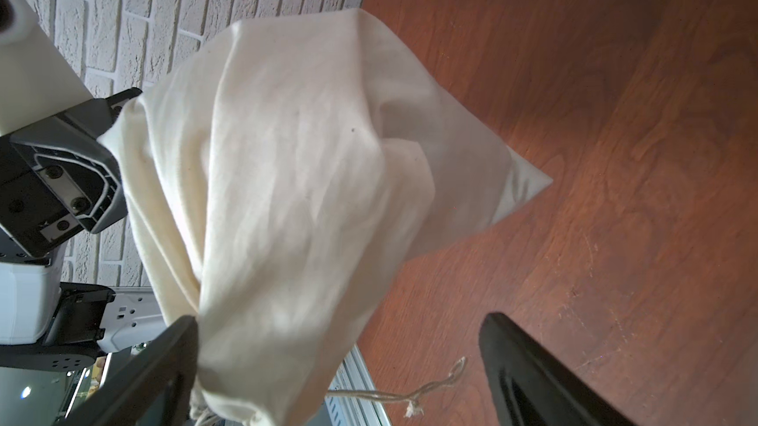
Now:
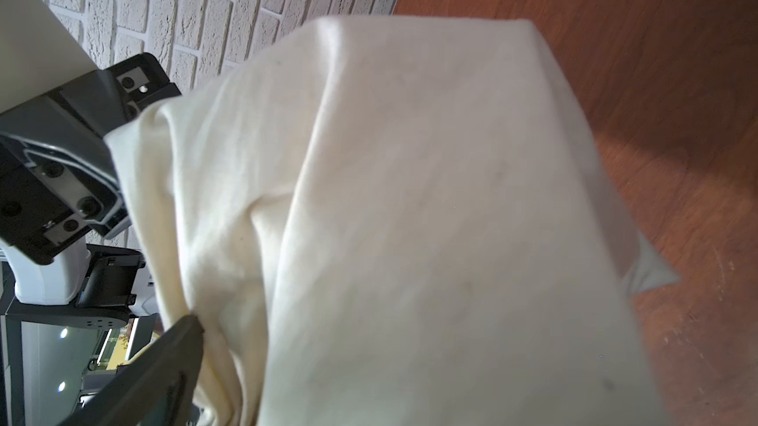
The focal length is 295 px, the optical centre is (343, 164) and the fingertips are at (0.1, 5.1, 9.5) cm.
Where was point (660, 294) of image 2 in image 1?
[553, 277]
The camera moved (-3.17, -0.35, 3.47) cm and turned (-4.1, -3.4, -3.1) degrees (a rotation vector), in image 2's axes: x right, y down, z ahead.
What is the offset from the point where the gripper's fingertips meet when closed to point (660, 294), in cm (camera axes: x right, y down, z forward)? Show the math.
Same point in image 1: (553, 277)
Lens distortion: small
With the camera's turn undone = (553, 277) rotated by (4.1, 3.4, 3.1) degrees = (568, 270)
Parallax in x = 568 − 660 = -92 px
Pixels from centre = 568 − 343 = 225 px
Depth = (focal length × move right − pixels from centre × move ahead) ÷ parallax = (295 × (-3.17) − 225 × 3.47) ÷ (-92) = (-935.15 − 780.75) ÷ (-92) = -1715.9 ÷ (-92) = 18.7 cm
Right of the camera ≈ 20.2 cm
Down from the camera ≈ 7.7 cm
From the fingertips = (right, down, depth) − fingertips = (20.2, 7.7, 18.7) − (0.1, 5.1, 9.5) = (20.1, 2.6, 9.2) cm
If I closed now, would that point be between the fingertips? no
